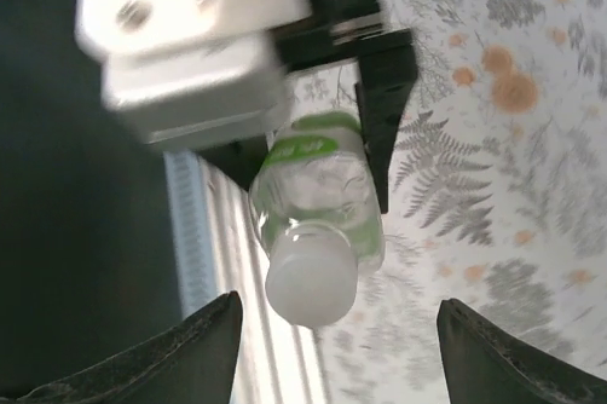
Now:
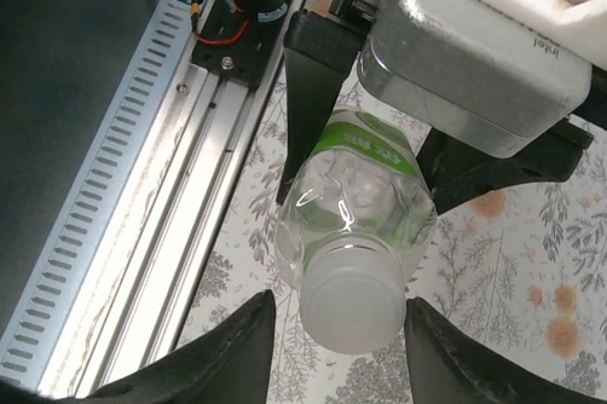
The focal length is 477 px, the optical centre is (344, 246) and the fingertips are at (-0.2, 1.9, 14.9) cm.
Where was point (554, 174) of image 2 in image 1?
[406, 79]
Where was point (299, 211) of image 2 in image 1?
[263, 235]
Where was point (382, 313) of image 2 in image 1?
[333, 284]
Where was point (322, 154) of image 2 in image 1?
[255, 188]
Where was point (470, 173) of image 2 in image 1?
[370, 117]
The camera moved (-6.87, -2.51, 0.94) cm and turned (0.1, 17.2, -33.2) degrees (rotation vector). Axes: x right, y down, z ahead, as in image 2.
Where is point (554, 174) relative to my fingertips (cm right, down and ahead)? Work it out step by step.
In image 1: (406, 79)
Lens distortion: small
With the camera's turn undone = (406, 79) rotated by (-0.1, -17.2, 33.2) degrees = (350, 103)
Disparity in x = 350 − 554 = -204 px
Pixels from centre = 350 − 344 = 6 px
Depth = (focal length × move right − pixels from centre × move ahead) ÷ disparity = (477 × (-6.87) − 6 × 0.94) ÷ (-204) = (-3276.99 − 5.64) ÷ (-204) = -3282.63 ÷ (-204) = 16.1 cm
Right of the camera = (x − centre x) × depth ÷ focal length = (554 − 344) × 16.1 ÷ 477 = 7.1 cm
Down from the camera = (y − centre y) × depth ÷ focal length = (174 − 246) × 16.1 ÷ 477 = -2.4 cm
From the fingertips = (right, down, depth) − fingertips = (7.1, -2.4, 16.1) − (-0.2, 1.9, 14.9) = (7.3, -4.3, 1.2) cm
Would the fingertips close on that exact spot? no
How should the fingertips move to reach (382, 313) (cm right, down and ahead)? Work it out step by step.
In image 1: (333, 284)
Lens distortion: small
With the camera's turn undone = (333, 284) rotated by (-0.1, -17.2, 33.2) degrees = (172, 232)
Disparity in x = 172 − 382 = -210 px
Pixels from centre = 172 − 344 = -172 px
Depth = (focal length × move right − pixels from centre × move ahead) ÷ disparity = (477 × (-6.87) − (-172) × 0.94) ÷ (-210) = (-3276.99 − (-161.68)) ÷ (-210) = -3115.31 ÷ (-210) = 14.8 cm
Right of the camera = (x − centre x) × depth ÷ focal length = (382 − 344) × 14.8 ÷ 477 = 1.2 cm
Down from the camera = (y − centre y) × depth ÷ focal length = (313 − 246) × 14.8 ÷ 477 = 2.1 cm
From the fingertips = (right, down, depth) − fingertips = (1.2, 2.1, 14.8) − (-0.2, 1.9, 14.9) = (1.4, 0.2, -0.1) cm
Would the fingertips close on that exact spot? yes
